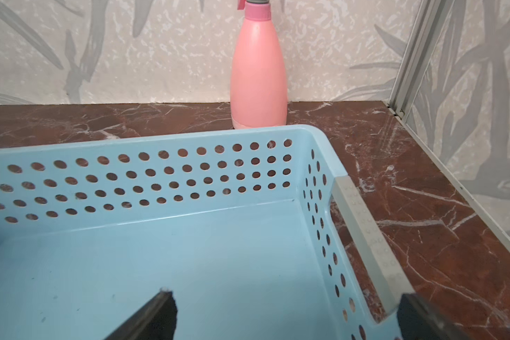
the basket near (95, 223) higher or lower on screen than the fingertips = higher
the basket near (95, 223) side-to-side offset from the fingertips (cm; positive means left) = 18.3
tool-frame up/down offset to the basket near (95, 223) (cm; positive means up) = -5.6
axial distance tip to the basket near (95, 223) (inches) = 4.5
